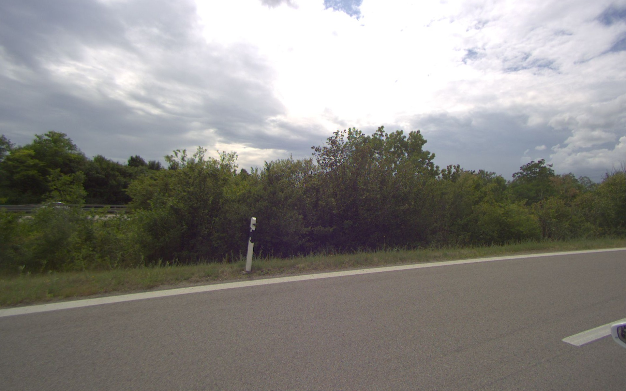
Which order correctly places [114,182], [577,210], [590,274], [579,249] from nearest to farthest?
[590,274]
[579,249]
[577,210]
[114,182]

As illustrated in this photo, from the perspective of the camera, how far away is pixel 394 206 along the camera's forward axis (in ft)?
44.5

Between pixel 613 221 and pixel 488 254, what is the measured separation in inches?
843

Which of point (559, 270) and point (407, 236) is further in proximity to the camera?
point (407, 236)

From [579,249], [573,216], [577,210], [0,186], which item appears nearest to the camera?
[579,249]

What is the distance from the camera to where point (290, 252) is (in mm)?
12275

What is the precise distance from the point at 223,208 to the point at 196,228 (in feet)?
4.72

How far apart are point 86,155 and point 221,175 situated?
5570 centimetres

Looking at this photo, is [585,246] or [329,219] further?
[329,219]

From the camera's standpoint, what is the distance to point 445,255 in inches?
328

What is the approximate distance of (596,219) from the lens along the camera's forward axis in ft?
74.6

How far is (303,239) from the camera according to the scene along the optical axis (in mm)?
12887

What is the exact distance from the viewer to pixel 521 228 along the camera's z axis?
1716cm

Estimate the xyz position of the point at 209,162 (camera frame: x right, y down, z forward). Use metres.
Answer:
(-4.70, -1.51, 14.28)

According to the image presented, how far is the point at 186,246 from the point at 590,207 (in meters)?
27.4

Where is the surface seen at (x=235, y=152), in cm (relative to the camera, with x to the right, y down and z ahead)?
(-372, -203, 1503)

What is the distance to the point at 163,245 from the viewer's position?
11428 mm

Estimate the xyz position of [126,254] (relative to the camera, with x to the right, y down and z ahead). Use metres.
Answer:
(-6.69, 1.93, 11.39)

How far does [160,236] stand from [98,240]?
196 centimetres

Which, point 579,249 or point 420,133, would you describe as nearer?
point 579,249

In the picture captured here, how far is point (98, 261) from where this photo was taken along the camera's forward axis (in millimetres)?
10855

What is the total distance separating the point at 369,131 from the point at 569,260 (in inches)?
659

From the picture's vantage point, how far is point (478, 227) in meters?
16.8
